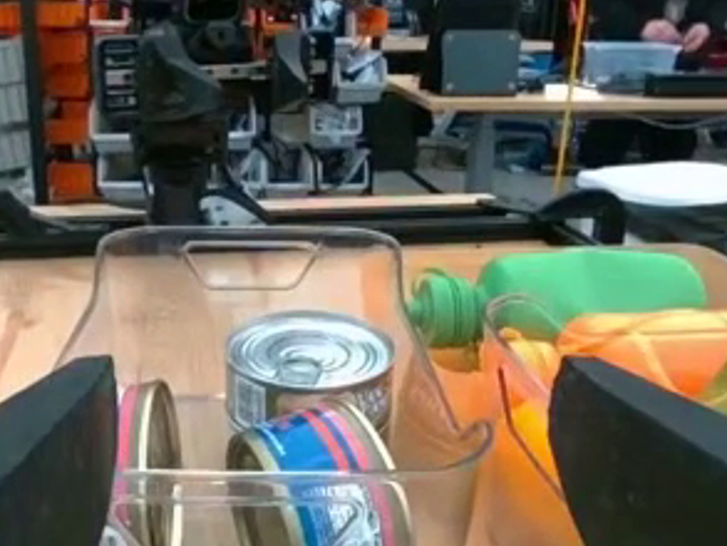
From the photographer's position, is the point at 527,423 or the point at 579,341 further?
the point at 579,341

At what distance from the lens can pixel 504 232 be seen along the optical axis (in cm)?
83.0

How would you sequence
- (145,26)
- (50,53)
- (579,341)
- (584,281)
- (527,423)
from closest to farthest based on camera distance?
1. (527,423)
2. (579,341)
3. (584,281)
4. (145,26)
5. (50,53)

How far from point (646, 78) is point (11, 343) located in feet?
7.781

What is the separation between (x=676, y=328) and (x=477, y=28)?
2.114m

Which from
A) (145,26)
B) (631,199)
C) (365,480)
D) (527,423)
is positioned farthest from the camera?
(631,199)

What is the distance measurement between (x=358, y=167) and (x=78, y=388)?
2378mm

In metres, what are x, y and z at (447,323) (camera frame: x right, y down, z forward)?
(0.051, 0.032, 0.521)

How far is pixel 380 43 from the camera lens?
94.52 inches

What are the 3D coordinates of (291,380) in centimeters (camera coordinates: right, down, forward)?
(-3.5, 5.0, 37.6)

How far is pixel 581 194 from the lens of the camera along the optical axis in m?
0.846

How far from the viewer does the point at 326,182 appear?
2435mm

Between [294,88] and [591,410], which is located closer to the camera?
[591,410]

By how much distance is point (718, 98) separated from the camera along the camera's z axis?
2573mm

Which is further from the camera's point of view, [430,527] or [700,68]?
[700,68]

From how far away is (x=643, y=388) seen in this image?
97mm

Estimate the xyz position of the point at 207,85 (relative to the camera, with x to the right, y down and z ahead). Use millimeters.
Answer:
(-107, -128, 535)

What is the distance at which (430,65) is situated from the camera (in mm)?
2419

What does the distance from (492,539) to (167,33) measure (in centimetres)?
39.2

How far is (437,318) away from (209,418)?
0.157 metres

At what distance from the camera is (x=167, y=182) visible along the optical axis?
0.730 metres

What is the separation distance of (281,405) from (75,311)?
30.7 cm

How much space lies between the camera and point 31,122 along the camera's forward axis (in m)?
2.650
